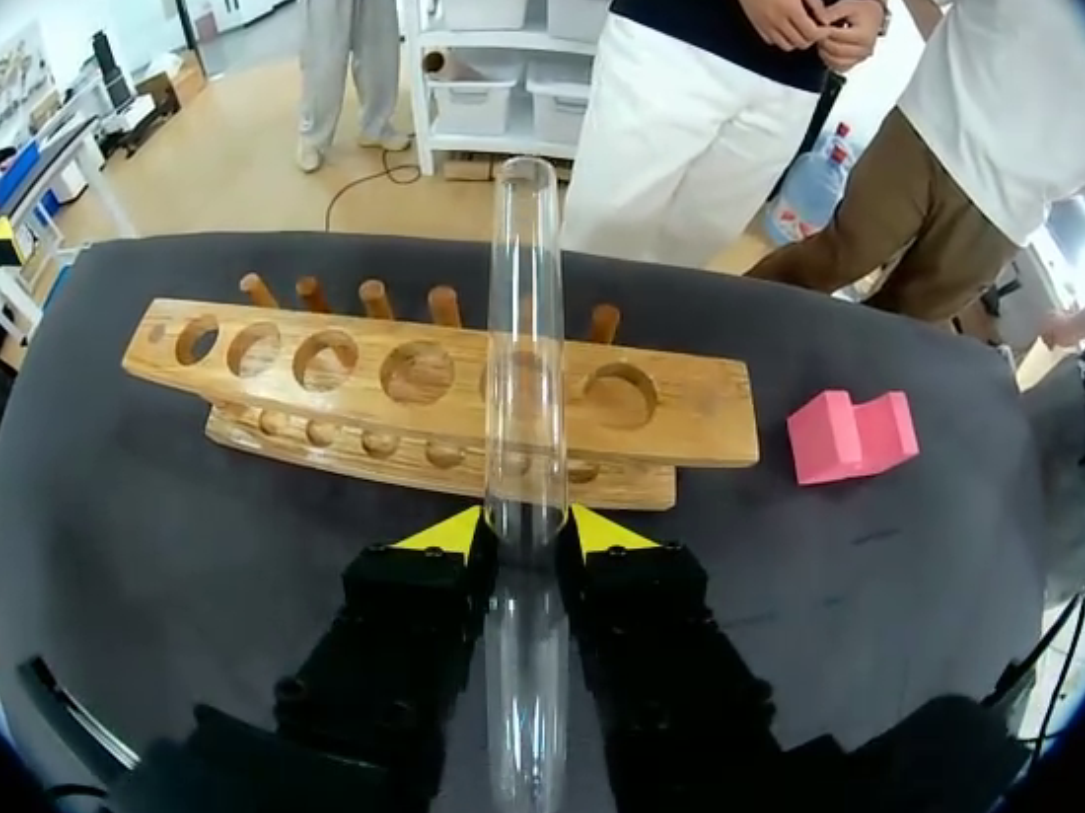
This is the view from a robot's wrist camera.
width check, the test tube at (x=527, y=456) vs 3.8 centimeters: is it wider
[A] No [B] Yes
[A] No
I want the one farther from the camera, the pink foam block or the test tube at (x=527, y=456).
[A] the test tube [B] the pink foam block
[B] the pink foam block
